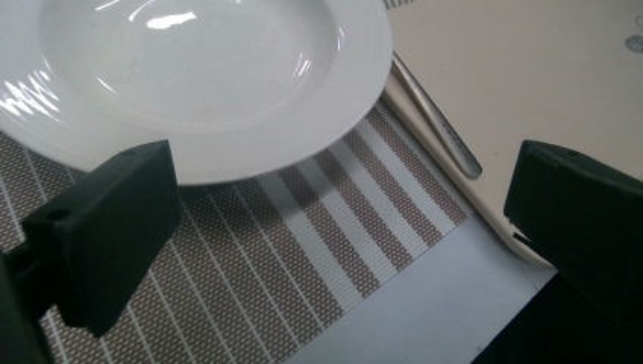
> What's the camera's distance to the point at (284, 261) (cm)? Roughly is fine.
Approximately 16 centimetres.
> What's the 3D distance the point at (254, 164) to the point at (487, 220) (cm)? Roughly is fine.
Approximately 13 centimetres.
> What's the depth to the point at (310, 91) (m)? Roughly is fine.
Approximately 0.18 metres.
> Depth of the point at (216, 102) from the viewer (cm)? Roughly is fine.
Approximately 18 centimetres.
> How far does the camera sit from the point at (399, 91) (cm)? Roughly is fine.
Approximately 22 centimetres.
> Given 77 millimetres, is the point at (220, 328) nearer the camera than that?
No.
